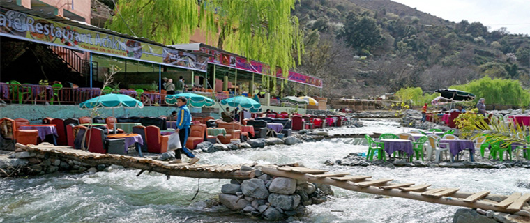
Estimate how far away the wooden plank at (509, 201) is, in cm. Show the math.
Endpoints: (498, 207), (520, 193)
Actual size ≈ 32.2 cm
Size in pixels = √((520 − 498)² + (207 − 193)²) = 26 px
Focal length ≈ 380 px
Distance = focal length × actual size / size in pixels = 380 × 32.2 / 26 = 470.6 cm
